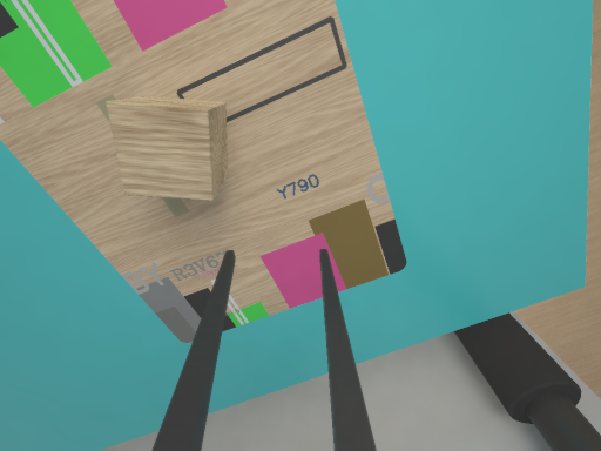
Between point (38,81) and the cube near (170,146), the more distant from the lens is point (38,81).
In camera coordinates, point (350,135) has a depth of 21.5 cm.
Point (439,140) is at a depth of 22.1 cm.
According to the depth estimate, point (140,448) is 62.6 cm from the camera.
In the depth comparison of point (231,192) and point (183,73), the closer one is point (183,73).
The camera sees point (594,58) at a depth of 87.4 cm.
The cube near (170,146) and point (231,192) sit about 7.5 cm from each other.
